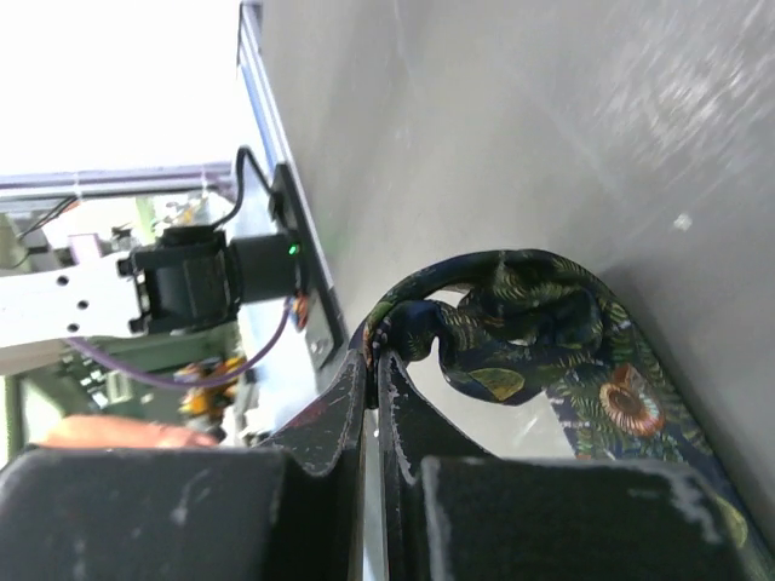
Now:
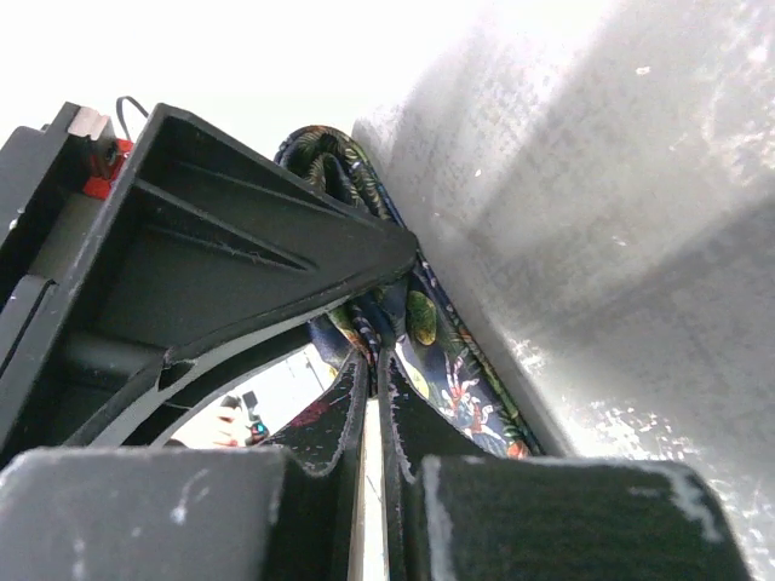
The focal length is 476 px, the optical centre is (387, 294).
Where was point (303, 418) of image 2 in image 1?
on the gripper
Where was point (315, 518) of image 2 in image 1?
on the gripper
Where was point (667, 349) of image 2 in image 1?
out of view
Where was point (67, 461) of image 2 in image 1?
on the gripper
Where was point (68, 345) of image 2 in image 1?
out of view
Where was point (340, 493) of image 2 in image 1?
on the gripper
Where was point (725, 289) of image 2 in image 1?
out of view
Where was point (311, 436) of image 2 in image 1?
on the gripper
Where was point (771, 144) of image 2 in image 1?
out of view
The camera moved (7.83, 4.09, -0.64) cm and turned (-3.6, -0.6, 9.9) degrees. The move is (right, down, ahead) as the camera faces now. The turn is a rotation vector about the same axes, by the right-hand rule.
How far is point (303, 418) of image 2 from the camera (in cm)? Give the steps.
Same point in image 1: it moves with the camera, so can't triangulate
Depth by eye ≈ 9.1 cm
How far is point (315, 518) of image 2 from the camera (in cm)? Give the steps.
Same point in image 1: it moves with the camera, so can't triangulate
Depth by eye ≈ 4.4 cm
